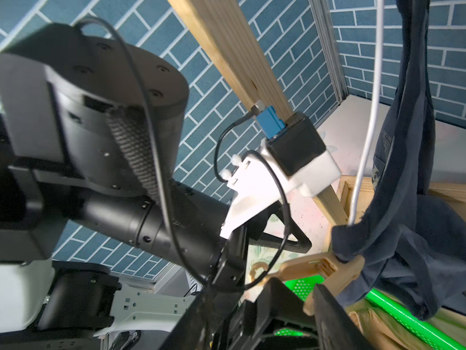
distance from fingertips to the green basket seen at (x=421, y=328), in centimeters? Tell me briefly.
36.7 centimeters away.
